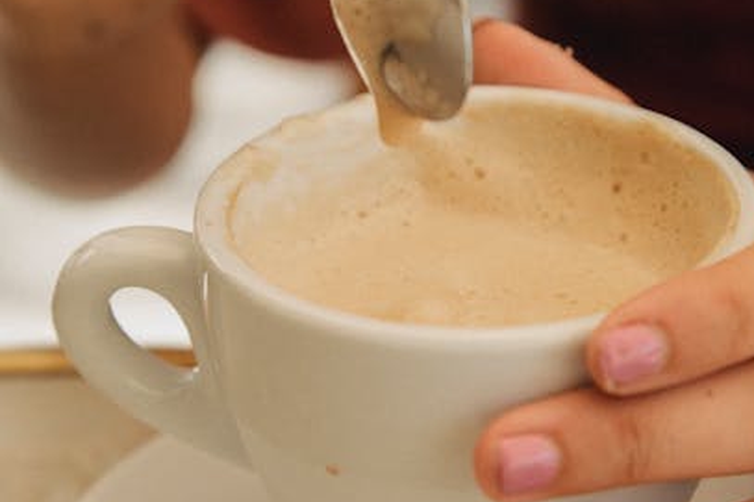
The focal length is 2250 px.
From the look of it, the cup rim at (443,330) is 31.4 cm from the camera.
Of the white ceramic cup and the point at (495,252), the one sitting further away is the point at (495,252).
A string stretched from the white ceramic cup at (377,443) to the cup handle at (125,354) would measure 6.4 cm.
A straight line from the point at (395,428) to the cup rim at (443,330) would be 1.7 cm long.
The camera is separated from the cup handle at (125,354) by 36.7 cm.
The point at (397,149) is at a depth of 38.9 cm.
The photo places the point at (395,428) at a depth of 31.9 cm.
The real-world distance between the point at (495,252) and the point at (662,312) is approximately 7.7 cm.
